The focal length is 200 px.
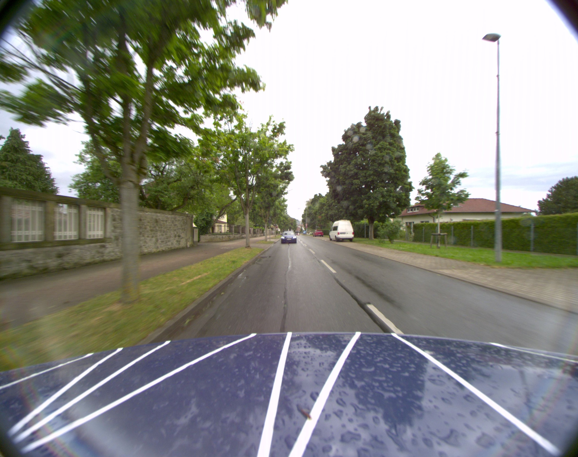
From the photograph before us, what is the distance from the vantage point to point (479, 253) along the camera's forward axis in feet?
34.1

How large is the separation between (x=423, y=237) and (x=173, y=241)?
2266cm

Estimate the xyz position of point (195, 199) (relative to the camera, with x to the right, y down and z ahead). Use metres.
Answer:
(-7.93, -2.61, 16.95)

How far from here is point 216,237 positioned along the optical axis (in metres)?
23.5

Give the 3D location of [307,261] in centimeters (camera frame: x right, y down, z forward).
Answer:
(87, 156, 1021)

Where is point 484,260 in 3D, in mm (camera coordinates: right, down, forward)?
(8160, 1239, 8512)

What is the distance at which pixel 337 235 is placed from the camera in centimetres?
2316

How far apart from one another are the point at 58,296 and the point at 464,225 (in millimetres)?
22089

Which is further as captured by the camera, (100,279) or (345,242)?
(345,242)

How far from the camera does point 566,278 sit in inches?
232

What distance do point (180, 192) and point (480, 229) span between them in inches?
879

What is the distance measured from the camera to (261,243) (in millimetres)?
22714

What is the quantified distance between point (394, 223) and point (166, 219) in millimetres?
16957

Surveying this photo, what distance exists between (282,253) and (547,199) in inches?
2291

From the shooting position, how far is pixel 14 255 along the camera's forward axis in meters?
5.43

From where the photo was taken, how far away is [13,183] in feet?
82.9

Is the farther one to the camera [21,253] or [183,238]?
[183,238]

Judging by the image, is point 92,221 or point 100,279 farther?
point 92,221

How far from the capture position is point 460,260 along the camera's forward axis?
29.7ft

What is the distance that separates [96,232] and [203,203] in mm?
9488

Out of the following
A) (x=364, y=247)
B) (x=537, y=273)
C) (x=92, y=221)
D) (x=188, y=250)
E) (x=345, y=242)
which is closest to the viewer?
(x=537, y=273)

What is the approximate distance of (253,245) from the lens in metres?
20.1

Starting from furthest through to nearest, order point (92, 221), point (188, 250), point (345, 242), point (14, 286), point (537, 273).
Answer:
point (345, 242) > point (188, 250) > point (92, 221) > point (537, 273) > point (14, 286)
